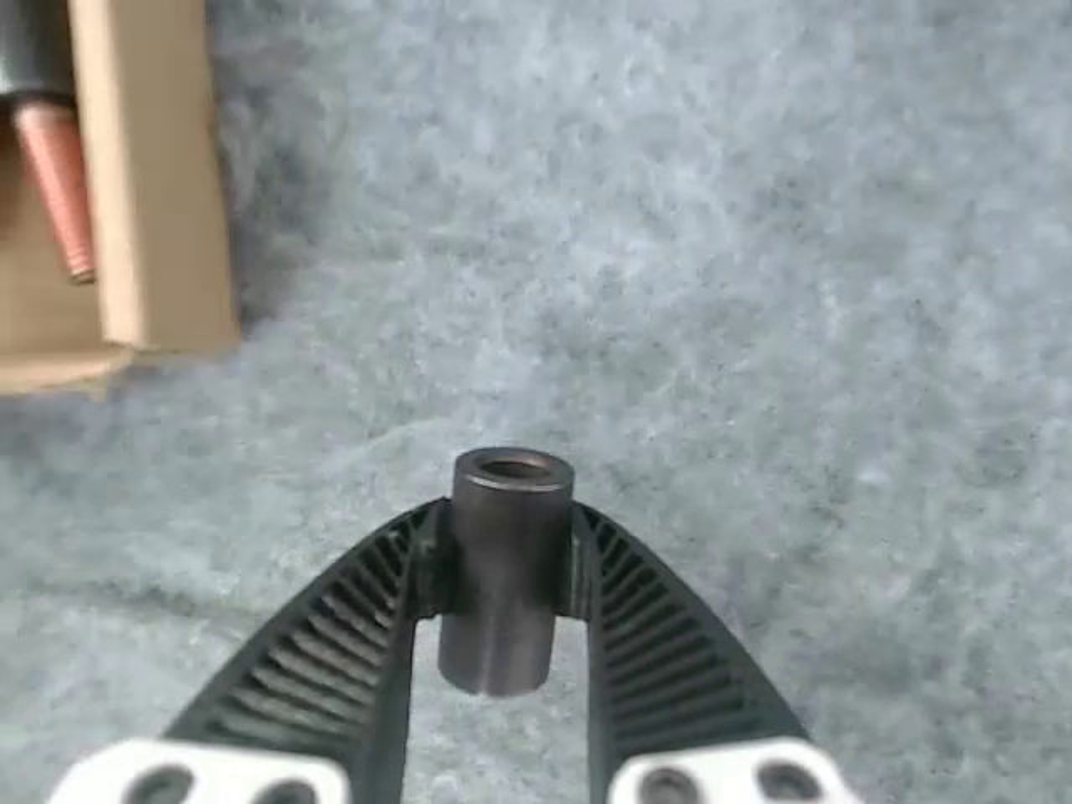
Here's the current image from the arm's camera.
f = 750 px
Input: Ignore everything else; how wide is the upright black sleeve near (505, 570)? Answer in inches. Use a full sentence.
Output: The physical width of the upright black sleeve near (505, 570) comes out to 0.7 in.
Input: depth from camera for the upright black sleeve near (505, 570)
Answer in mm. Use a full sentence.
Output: Relative to the camera, the upright black sleeve near (505, 570) sits at a depth of 116 mm.
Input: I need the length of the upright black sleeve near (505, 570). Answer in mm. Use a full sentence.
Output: Measured along its longest side, the upright black sleeve near (505, 570) is about 40 mm.
